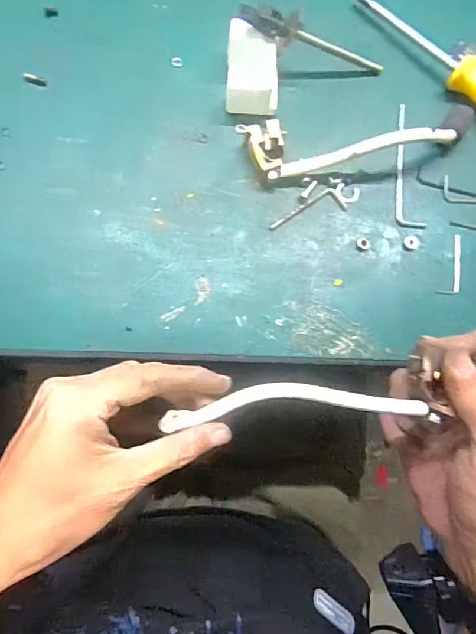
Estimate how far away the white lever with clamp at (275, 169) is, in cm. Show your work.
Edge pixels: (237, 132), (458, 134)
True span ≈ 15.9 cm
Span in pixels = √((458 - 237)² + (134 - 132)²) = 221 px
Focal length ≈ 440 px
Distance = focal length × true span / span in pixels = 440 × 15.9 / 221 = 31.7 cm
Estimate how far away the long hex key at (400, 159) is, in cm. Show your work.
Edge pixels: (400, 105), (422, 230)
True span ≈ 9.5 cm
Span in pixels = √((422 - 400)² + (230 - 105)²) = 127 px
Distance = focal length × true span / span in pixels = 440 × 9.5 / 127 = 32.9 cm
